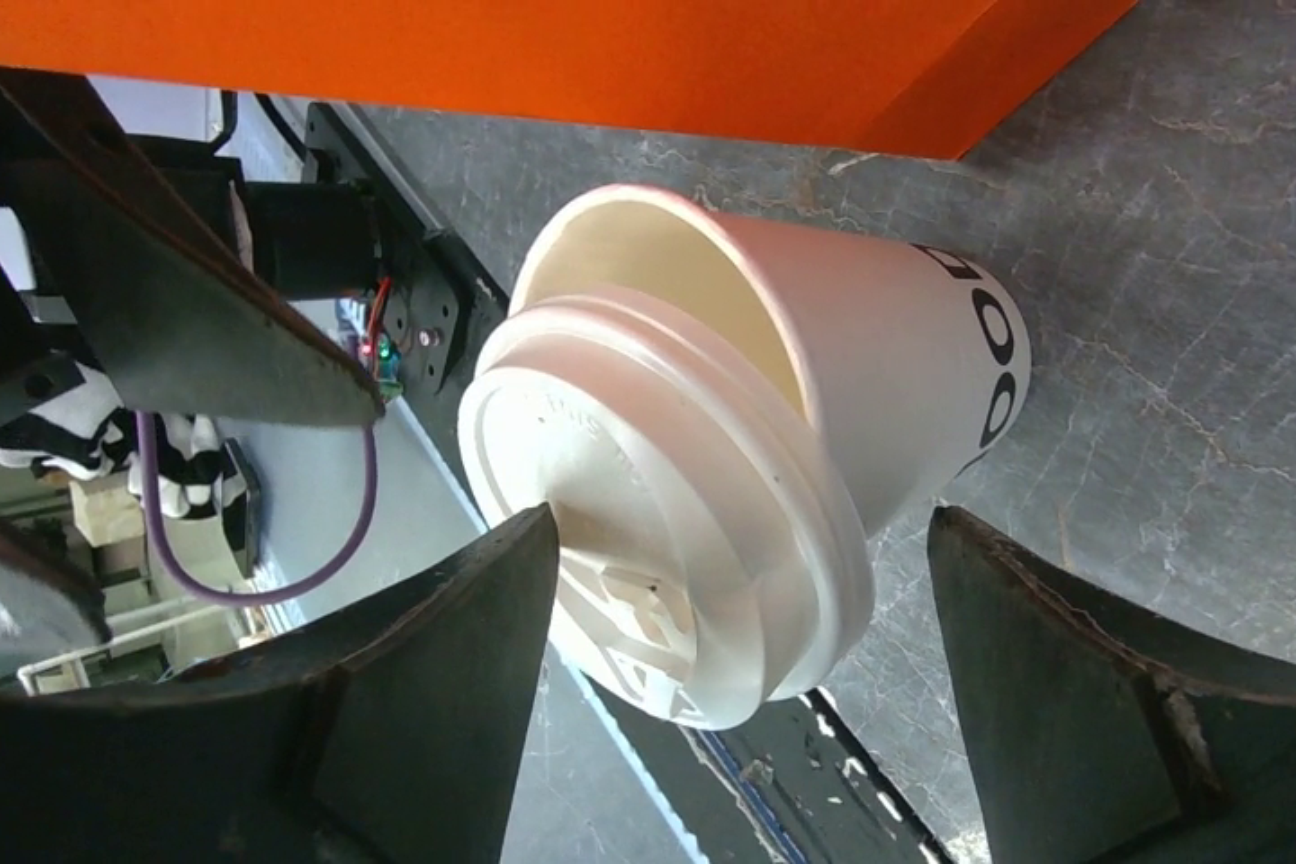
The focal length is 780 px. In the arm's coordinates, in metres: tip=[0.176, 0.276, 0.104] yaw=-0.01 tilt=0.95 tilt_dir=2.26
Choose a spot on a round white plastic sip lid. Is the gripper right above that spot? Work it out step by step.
Round white plastic sip lid: at (623, 423)
Spot straight below the gripper: (742, 522)
Error right in the picture: about 0.008 m (as if seen from straight overhead; perspective puts the point's pixel left of the landing spot)
Error up in the picture: about 0.025 m
Picture right, in the arm's axes = (cos(yaw), sin(yaw)) = (cos(-0.01), sin(-0.01)) = (1.000, -0.010)
Picture up, in the arm's axes = (-sin(yaw), cos(yaw)) = (0.010, 1.000)
Move = error right * picture right + error up * picture up = 0.008 * (1.000, -0.010) + 0.025 * (0.010, 1.000) = (0.008, 0.025) m
Goal = tip + move = (0.176, 0.276) + (0.008, 0.025) = (0.184, 0.301) m
Length of the move = sqrt(0.008^2 + 0.025^2) = 0.026 m
Lined up (within 0.02 m)? 0.026 >= 0.02, so no
